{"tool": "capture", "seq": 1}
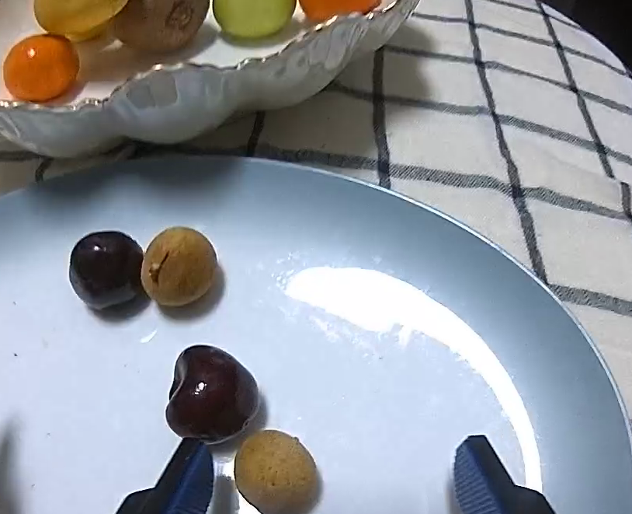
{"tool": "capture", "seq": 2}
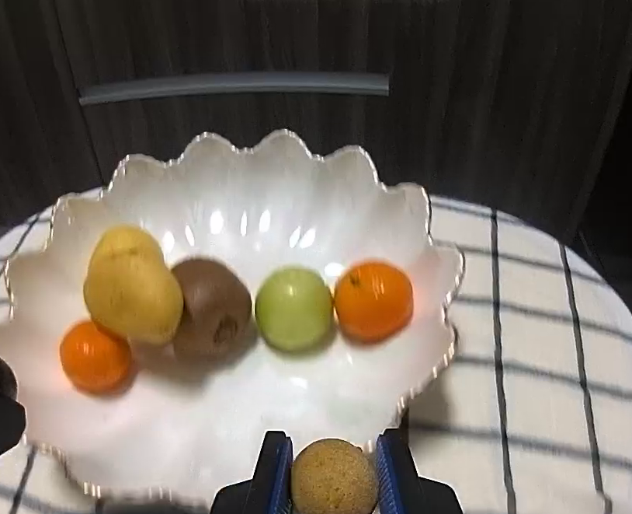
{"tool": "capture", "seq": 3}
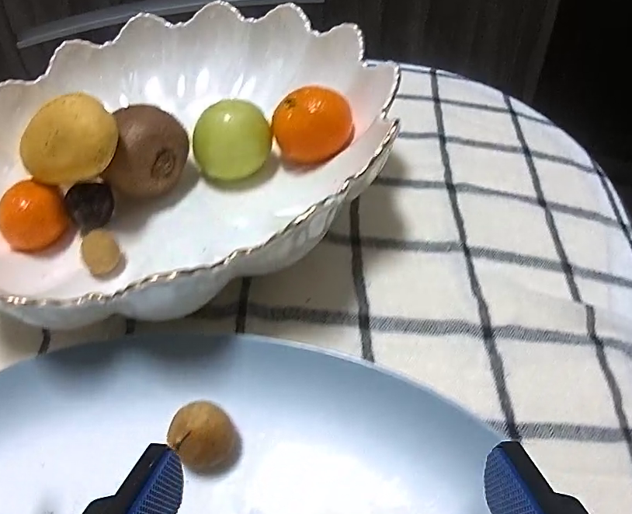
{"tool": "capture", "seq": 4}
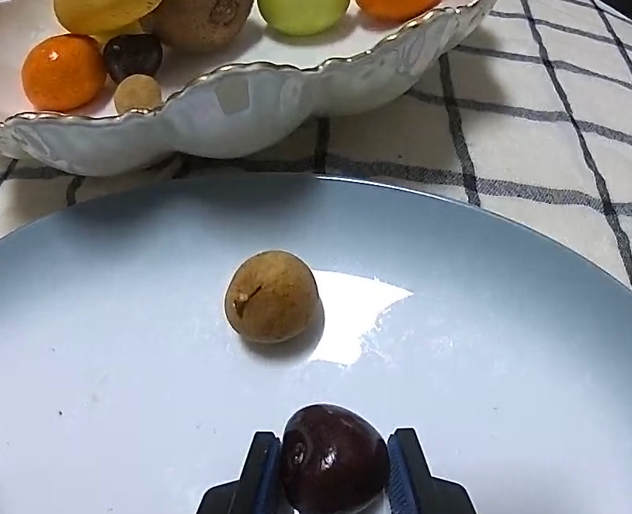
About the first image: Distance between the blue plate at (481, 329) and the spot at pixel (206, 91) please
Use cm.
12.6 cm.
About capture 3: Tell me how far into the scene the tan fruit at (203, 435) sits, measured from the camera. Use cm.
16.8 cm.
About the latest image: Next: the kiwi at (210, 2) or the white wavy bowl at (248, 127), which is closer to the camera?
The white wavy bowl.
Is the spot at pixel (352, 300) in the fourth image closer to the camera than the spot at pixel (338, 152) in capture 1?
Yes.
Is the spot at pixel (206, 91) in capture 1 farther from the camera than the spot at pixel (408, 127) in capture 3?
No.
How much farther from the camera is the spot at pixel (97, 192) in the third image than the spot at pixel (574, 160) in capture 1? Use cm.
3.9 cm.
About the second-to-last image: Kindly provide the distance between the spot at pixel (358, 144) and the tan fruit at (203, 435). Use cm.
17.0 cm.
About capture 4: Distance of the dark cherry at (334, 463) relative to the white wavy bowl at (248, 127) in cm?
10.0 cm.
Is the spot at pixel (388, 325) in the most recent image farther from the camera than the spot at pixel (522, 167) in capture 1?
No.
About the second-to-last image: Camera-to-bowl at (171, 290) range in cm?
17.2 cm.
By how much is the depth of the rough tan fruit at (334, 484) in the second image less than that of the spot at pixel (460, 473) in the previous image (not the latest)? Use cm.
6.8 cm.
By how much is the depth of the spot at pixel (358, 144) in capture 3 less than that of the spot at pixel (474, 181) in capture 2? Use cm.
62.8 cm.
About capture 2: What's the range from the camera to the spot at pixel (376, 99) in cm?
80.1 cm.
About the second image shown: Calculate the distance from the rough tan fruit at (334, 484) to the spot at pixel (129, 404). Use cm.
21.4 cm.
